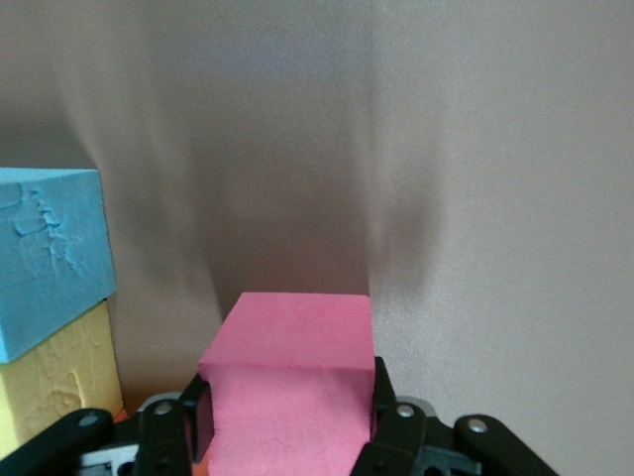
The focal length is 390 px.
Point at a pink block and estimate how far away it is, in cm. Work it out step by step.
Position in the image: (287, 366)
Edge pixels: (210, 384), (372, 384)
Apparent size = 372 − 210 = 162 px
Real size ≈ 5.4 cm
Depth = focal length × real size ÷ apparent size = 390 × 5.4 ÷ 162 = 13.0 cm
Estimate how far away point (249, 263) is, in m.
0.176
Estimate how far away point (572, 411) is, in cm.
18.4
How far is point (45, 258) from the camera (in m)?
0.142
